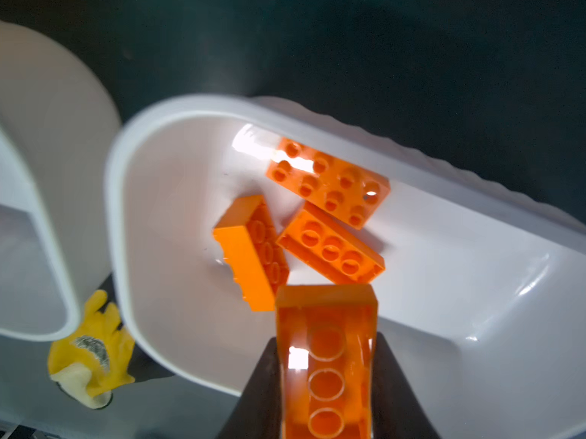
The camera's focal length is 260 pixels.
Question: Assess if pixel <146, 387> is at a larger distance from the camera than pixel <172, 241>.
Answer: yes

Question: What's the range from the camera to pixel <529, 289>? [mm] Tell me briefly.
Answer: Measured from the camera, pixel <529, 289> is 148 mm away.

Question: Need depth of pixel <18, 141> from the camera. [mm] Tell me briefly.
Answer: Pixel <18, 141> sits 100 mm from the camera.

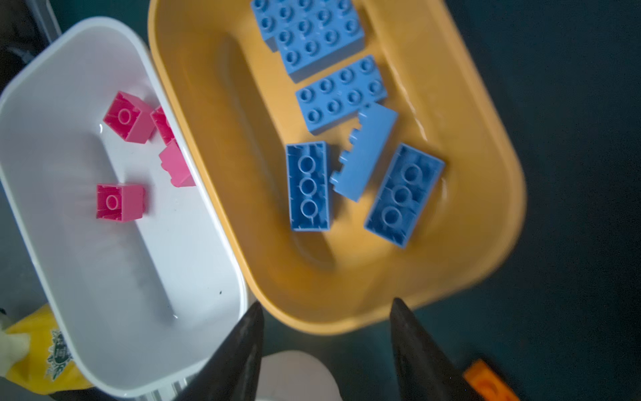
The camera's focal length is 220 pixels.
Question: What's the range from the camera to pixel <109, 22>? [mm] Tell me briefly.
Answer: Measured from the camera, pixel <109, 22> is 157 mm away.

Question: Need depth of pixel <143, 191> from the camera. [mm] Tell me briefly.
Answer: Pixel <143, 191> sits 226 mm from the camera.

